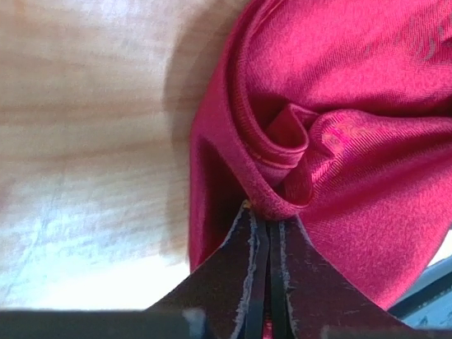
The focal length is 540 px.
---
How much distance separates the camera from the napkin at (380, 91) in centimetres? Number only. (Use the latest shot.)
15.2
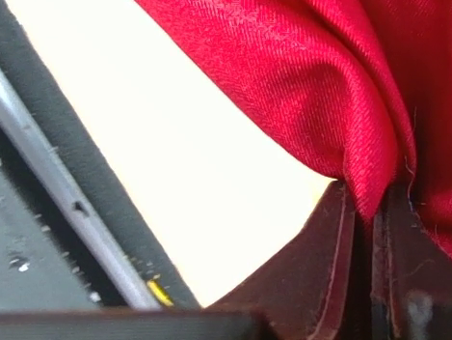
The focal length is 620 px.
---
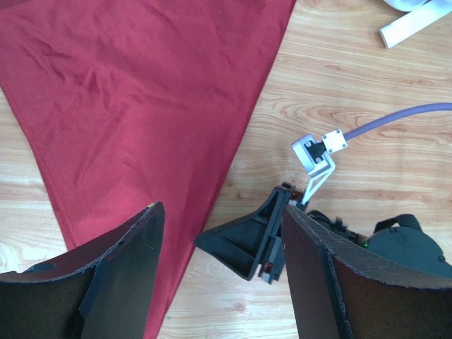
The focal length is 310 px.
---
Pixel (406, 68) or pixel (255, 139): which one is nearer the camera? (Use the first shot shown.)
pixel (255, 139)
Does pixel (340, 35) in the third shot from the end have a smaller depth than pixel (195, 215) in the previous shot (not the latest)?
Yes.
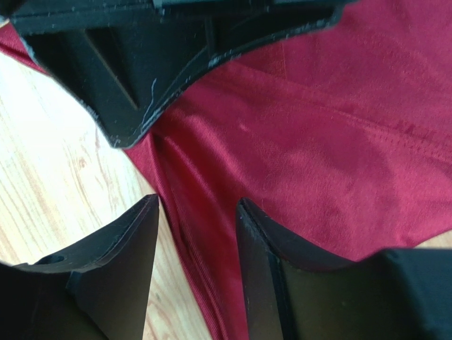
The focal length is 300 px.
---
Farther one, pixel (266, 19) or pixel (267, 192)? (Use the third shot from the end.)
pixel (267, 192)
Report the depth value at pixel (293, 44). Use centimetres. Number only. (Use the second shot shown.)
12.9
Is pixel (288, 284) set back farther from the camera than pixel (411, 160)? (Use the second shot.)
No.
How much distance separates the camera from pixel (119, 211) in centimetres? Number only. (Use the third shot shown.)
35.3
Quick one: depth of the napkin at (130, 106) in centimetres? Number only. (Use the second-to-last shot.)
36.0
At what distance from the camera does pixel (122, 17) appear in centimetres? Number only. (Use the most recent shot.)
8.4
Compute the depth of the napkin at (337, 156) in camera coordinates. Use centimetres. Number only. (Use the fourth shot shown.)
18.7
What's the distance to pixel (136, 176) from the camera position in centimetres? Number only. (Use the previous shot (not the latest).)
36.0
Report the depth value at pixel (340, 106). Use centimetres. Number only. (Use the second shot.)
13.5
